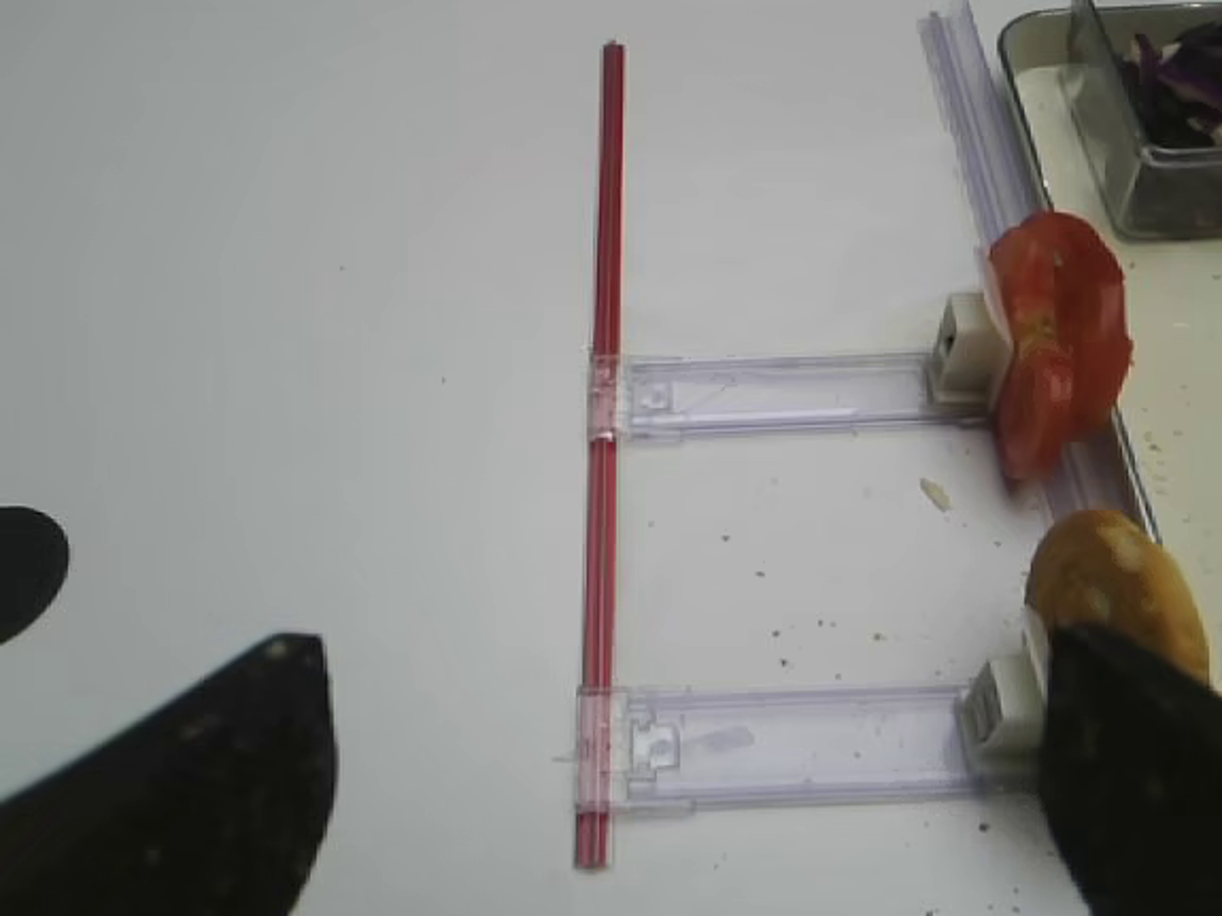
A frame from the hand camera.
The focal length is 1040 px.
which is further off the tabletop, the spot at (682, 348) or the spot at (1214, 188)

the spot at (1214, 188)

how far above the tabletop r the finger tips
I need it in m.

0.212 metres

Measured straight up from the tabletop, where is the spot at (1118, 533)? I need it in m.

0.083 metres

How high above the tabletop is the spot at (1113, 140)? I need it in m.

0.024 metres

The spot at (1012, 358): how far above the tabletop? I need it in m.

0.041 metres

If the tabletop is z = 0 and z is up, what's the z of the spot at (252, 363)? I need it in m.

0.000 metres

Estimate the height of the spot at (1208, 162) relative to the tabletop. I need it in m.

0.042 metres

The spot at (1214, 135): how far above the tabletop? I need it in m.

0.032 metres

